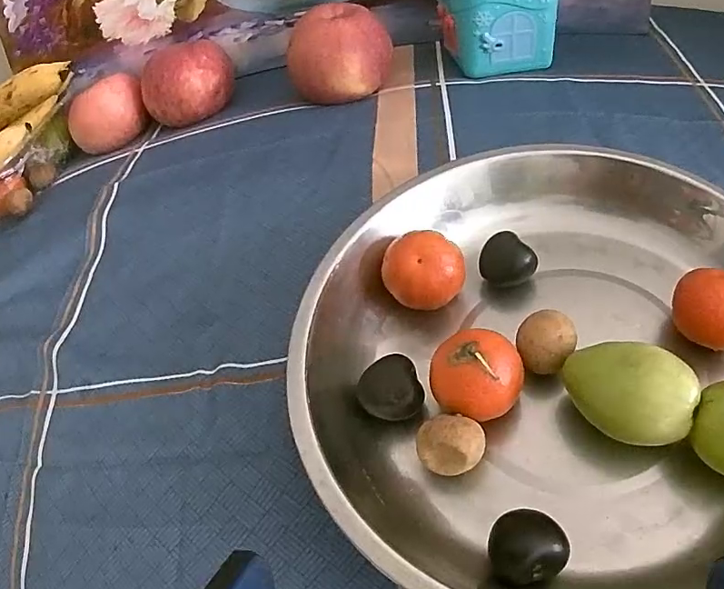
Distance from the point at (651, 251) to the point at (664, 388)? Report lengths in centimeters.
10.6 centimeters or so.
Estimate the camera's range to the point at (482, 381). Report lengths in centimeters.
Maybe 20.1 centimeters.
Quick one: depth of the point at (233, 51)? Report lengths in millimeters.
Estimated at 464 millimeters.
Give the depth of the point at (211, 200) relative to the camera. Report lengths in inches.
I'd estimate 13.8 inches.
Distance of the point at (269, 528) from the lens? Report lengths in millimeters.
The camera is 209 millimeters from the point at (269, 528).
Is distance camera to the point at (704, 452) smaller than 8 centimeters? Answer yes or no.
No.
